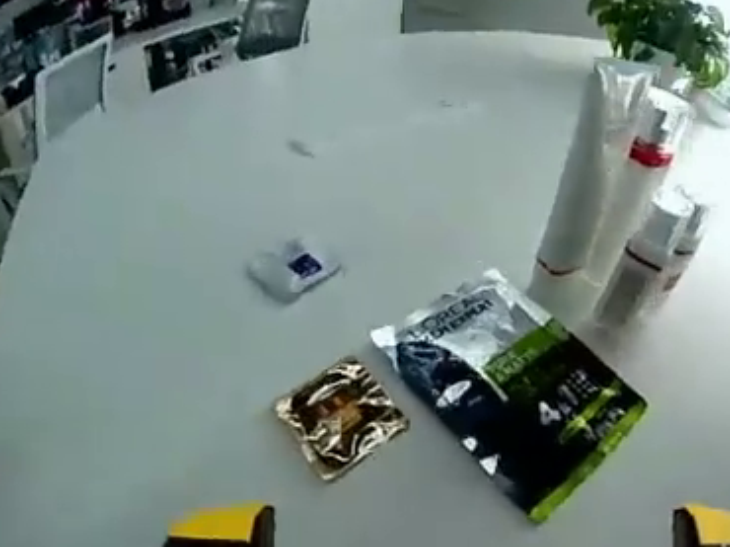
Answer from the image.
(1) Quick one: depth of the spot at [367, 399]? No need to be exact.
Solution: 24 cm
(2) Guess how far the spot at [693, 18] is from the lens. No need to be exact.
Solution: 60 cm
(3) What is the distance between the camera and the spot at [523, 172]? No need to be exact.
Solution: 43 cm
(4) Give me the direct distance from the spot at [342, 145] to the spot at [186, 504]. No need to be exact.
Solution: 41 cm
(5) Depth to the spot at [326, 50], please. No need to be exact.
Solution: 91 cm
